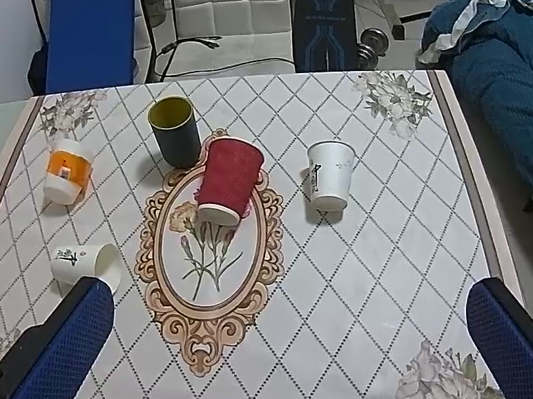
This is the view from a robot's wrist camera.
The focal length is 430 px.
**From the camera's view, does the white paper cup at [329, 175] sit to the right or to the left of the orange-and-white cup at [67, 170]?**
right

**In terms of the image's left and right, which way does the orange-and-white cup at [67, 170] go to reach the red cup at [229, 180]?**
right

**The dark green cup at [174, 130] is the target. Which way does the white paper cup at [329, 175] have to move in the image to reach it, right or left?**
left

**To reach the white paper cup at [329, 175] in this image, which way should the diamond-pattern cloth at [362, 311] go vertically?**
up

